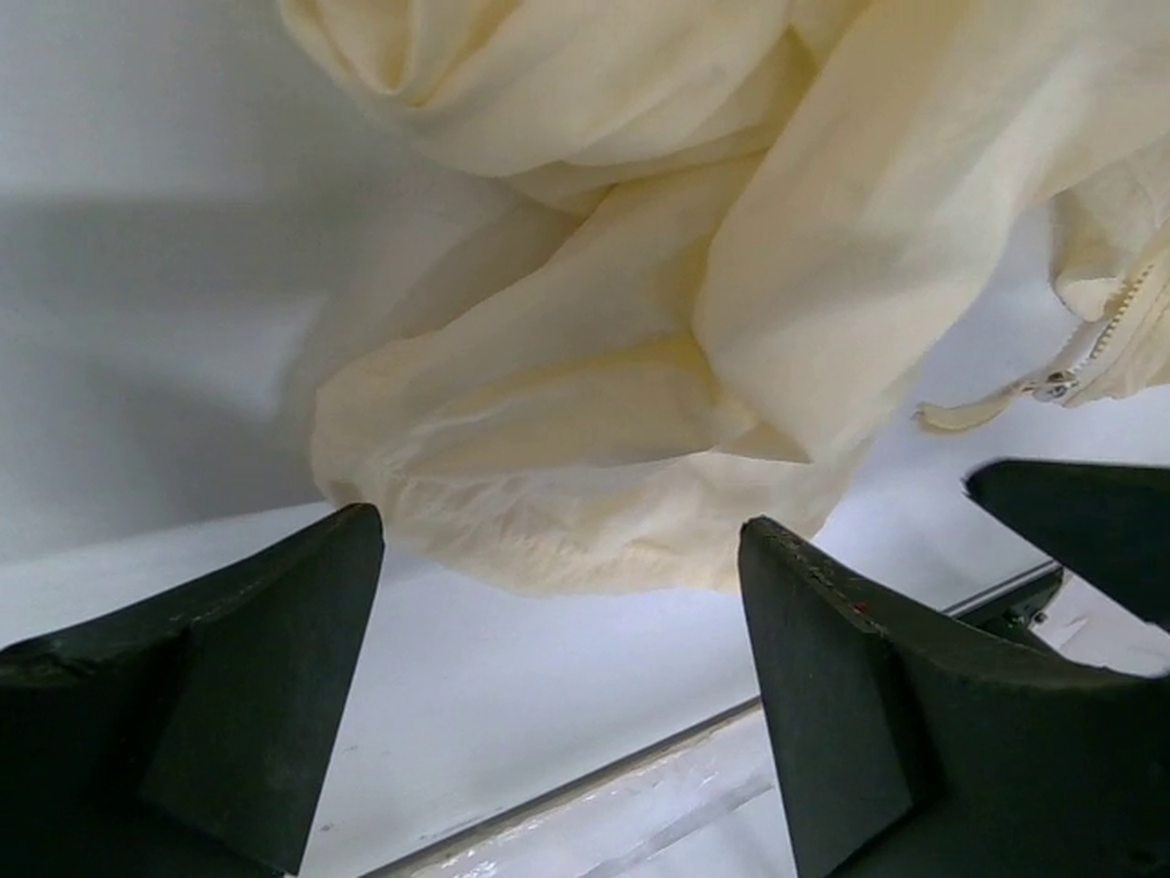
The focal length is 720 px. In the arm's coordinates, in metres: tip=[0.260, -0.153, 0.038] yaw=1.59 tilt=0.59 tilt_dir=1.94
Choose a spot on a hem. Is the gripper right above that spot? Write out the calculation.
Hem: pixel (585, 513)
Spot straight below the gripper: (491, 447)
Error right in the picture: about 0.024 m
Error up in the picture: about -0.032 m
Picture right, in the arm's axes = (cos(yaw), sin(yaw)) = (cos(1.59), sin(1.59)) = (-0.019, 1.000)
Picture up, in the arm's axes = (-sin(yaw), cos(yaw)) = (-1.000, -0.019)
Move = error right * picture right + error up * picture up = 0.024 * (-0.019, 1.000) + (-0.032) * (-1.000, -0.019) = (0.032, 0.025) m
New position = tip + move = (0.260, -0.153) + (0.032, 0.025) = (0.292, -0.128) m
Distance to move = sqrt(0.032^2 + 0.025^2) = 0.041 m
Lined up (within 0.02 m)? 0.041 >= 0.02, so no
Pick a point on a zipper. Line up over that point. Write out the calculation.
Zipper: pixel (1119, 348)
Spot straight below the gripper: (491, 447)
Error right in the picture: about 0.294 m
Error up in the picture: about -0.059 m (measured parallel to the ground, though from here the point appears above the landing spot)
Picture right, in the arm's axes = (cos(yaw), sin(yaw)) = (cos(1.59), sin(1.59)) = (-0.019, 1.000)
Picture up, in the arm's axes = (-sin(yaw), cos(yaw)) = (-1.000, -0.019)
Move = error right * picture right + error up * picture up = 0.294 * (-0.019, 1.000) + (-0.059) * (-1.000, -0.019) = (0.053, 0.295) m
New position = tip + move = (0.260, -0.153) + (0.053, 0.295) = (0.313, 0.142) m
Distance to move = sqrt(0.053^2 + 0.295^2) = 0.300 m
Lined up before the move (within 0.02 m)? 0.300 >= 0.02, so no
